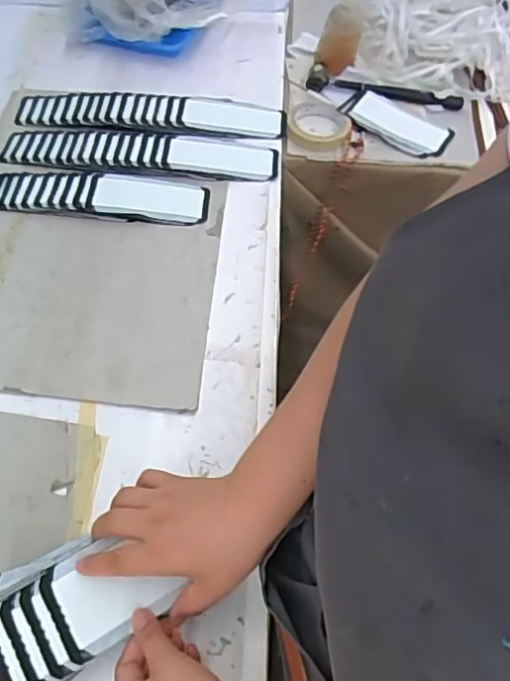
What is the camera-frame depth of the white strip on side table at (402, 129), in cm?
87.3
